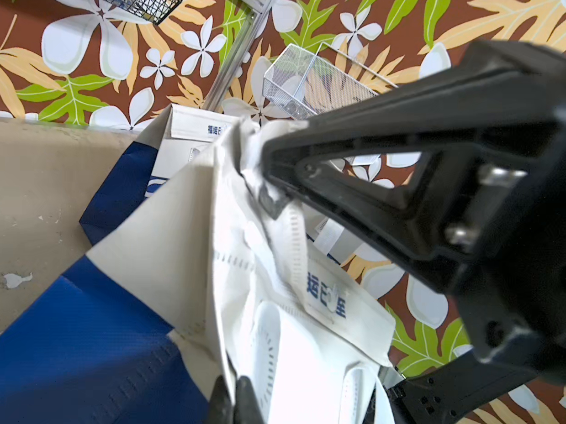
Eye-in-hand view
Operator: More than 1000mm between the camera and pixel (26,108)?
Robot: Nope
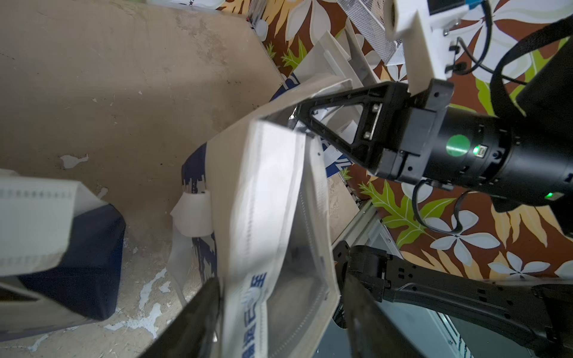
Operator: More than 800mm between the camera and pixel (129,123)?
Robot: Nope
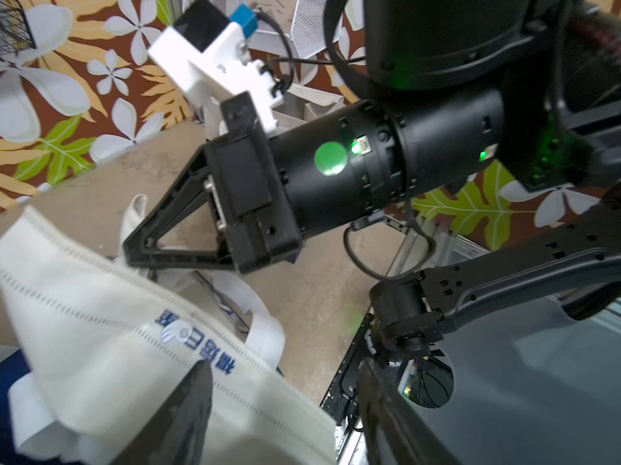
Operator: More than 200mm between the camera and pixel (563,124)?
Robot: Nope
